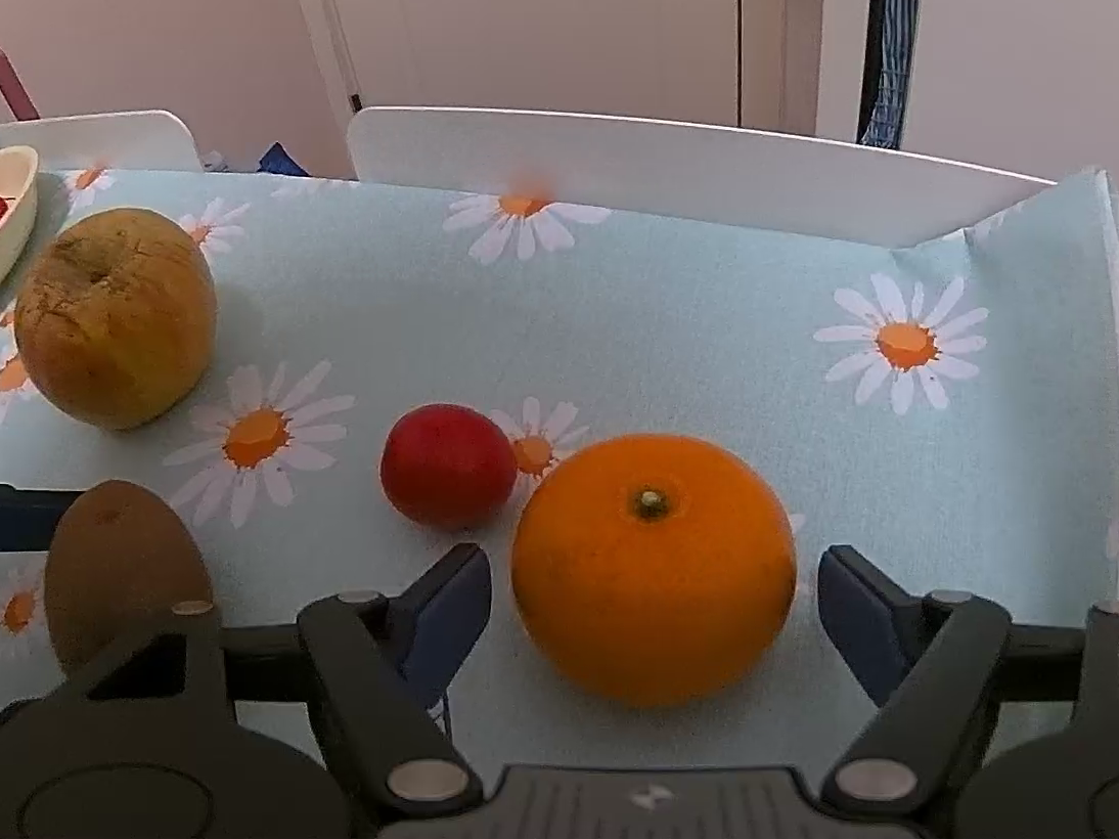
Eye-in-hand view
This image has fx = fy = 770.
To bring the pale blue daisy-print cloth at (931,407) to the red fruit at (447,462), should the robot move it toward the left or the right side of the image?
Left.

The red fruit at (447,462) wider than 7 cm? (yes/no)
No.

Relative to the red fruit at (447,462), is the cream round ceramic bowl at (4,172) farther from or closer to the camera?
Farther.

